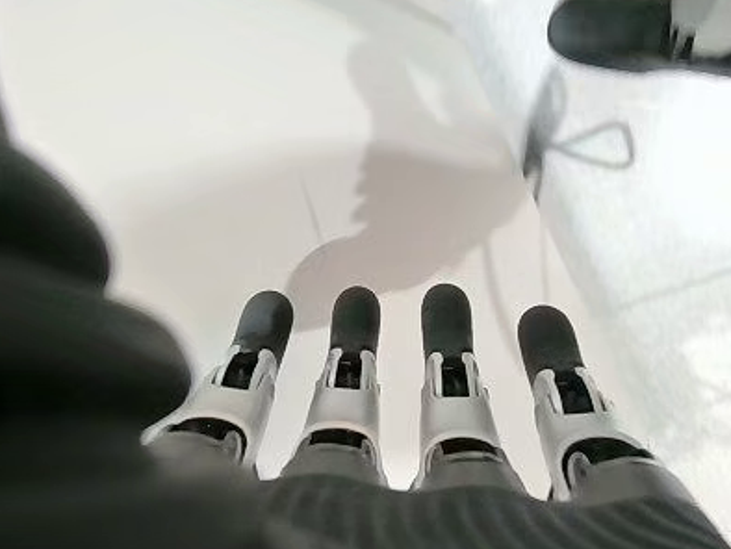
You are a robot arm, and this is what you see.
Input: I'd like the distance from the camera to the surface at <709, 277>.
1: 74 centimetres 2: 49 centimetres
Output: 2
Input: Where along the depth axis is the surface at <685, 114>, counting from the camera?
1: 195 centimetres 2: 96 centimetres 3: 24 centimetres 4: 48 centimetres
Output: 4
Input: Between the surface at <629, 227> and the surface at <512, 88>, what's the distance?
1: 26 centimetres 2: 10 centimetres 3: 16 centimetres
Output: 3
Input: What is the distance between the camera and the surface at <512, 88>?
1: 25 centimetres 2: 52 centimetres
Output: 2
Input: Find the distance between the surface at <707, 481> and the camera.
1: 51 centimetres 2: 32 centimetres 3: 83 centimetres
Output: 1
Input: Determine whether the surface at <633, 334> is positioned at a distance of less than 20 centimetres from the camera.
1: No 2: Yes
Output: 1
